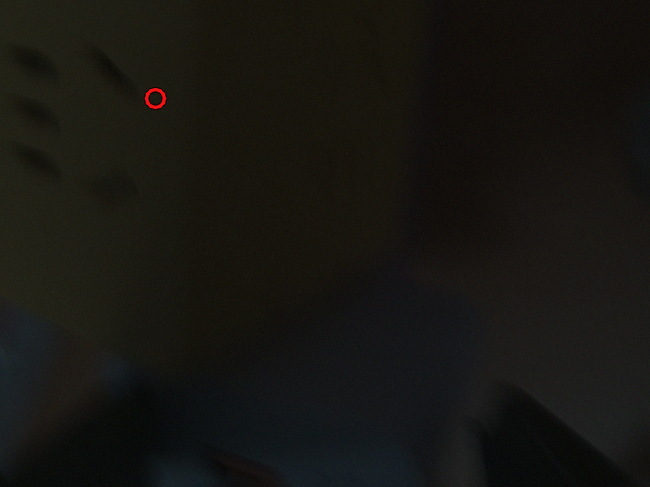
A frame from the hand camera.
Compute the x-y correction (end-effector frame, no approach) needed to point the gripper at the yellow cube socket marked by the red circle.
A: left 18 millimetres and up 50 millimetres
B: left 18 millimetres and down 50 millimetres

A

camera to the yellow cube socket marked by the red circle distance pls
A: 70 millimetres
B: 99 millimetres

A

